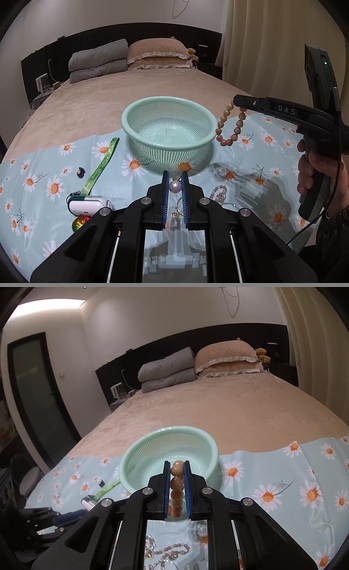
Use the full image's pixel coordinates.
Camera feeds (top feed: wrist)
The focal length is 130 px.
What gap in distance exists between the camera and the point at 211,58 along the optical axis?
1655 mm

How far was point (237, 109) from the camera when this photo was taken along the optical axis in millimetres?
515

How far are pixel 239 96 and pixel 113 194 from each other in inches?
10.42

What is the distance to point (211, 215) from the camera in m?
0.064

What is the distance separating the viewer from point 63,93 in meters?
0.680

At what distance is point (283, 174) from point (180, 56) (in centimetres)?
135.8

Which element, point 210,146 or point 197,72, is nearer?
point 210,146

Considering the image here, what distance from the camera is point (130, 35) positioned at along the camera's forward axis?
117.3 centimetres

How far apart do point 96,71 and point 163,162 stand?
1230 mm

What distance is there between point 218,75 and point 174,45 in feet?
2.462

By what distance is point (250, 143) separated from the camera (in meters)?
0.344

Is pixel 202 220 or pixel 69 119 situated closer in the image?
pixel 202 220

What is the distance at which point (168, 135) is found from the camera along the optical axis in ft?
1.144

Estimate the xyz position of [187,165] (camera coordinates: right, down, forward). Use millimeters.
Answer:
(29, 50, 284)

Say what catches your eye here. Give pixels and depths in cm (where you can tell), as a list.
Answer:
- single pale pearl [175,187]: 12.2 cm
- pink beaded strand [219,193]
- daisy-print cloth [52,187]
- mint-green basket [166,128]: 37.2 cm
- bead bracelet [230,126]

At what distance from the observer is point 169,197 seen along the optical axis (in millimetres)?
220

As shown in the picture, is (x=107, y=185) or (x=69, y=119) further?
(x=69, y=119)

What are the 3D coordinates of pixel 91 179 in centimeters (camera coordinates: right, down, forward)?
(-16.3, 7.4, 22.1)
